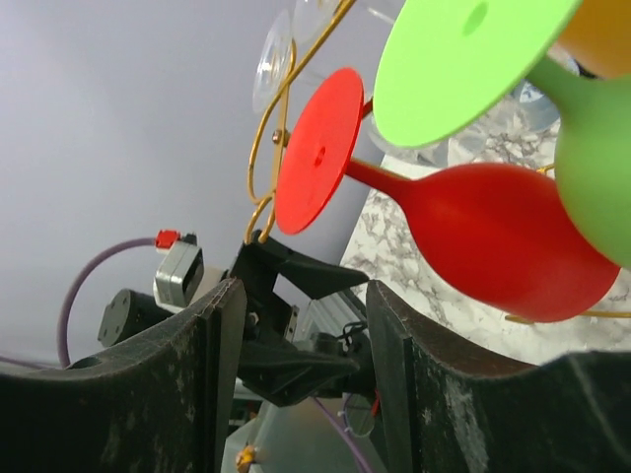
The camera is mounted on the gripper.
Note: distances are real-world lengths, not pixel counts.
Going straight from the point at [151, 275] to the point at [574, 189] covers 75 cm.
Measured in 3D, the distance from the point at [356, 353] to the point at [355, 85] is 55 cm.
The depth at the point at [444, 65] is 10 cm.
For the point at [355, 85] versus the point at [151, 275], closer to the camera is the point at [355, 85].
Between the point at [356, 353] and the point at [574, 189], the one closer to the camera is the point at [574, 189].
The point at [11, 200] has a depth from the camera of 62 cm.
